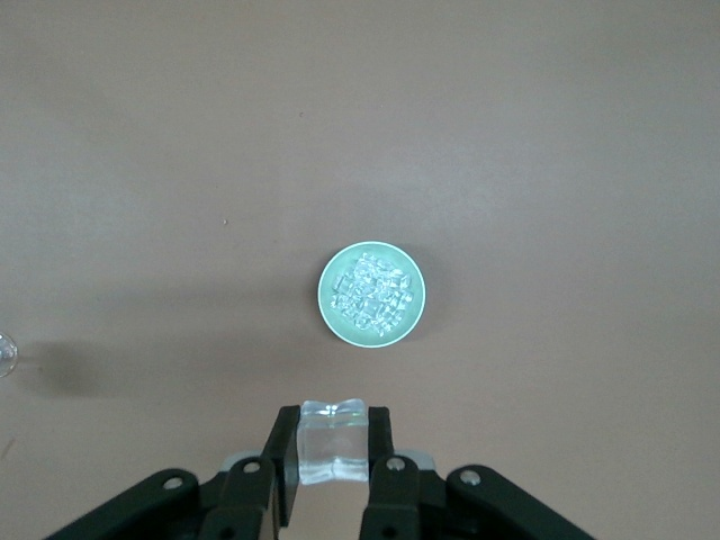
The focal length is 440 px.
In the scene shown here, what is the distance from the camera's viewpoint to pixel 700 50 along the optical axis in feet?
1.85

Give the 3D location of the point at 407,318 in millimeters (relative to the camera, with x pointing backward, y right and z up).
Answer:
(-563, 58, -61)

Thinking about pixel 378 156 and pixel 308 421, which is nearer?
pixel 308 421

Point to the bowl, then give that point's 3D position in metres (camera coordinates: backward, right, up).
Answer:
(371, 296), at (-0.574, 0.012, -0.032)

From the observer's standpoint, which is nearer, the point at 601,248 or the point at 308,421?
the point at 308,421

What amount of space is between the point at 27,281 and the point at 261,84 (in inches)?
16.64

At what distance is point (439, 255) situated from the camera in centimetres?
59.1

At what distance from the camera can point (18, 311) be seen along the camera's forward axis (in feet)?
1.98

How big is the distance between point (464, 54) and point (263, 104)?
0.891ft

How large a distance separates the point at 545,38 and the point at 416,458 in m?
0.60

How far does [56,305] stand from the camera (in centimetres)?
60.1

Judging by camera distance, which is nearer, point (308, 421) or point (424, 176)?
point (308, 421)

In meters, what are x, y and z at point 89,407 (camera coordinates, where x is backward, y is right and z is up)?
(-0.613, -0.389, -0.194)

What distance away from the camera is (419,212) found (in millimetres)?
587

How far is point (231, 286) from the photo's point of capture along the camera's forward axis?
59.7cm

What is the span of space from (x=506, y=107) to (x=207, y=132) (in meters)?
0.40

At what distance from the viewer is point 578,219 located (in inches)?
23.06

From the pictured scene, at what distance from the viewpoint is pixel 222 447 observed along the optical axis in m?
0.62
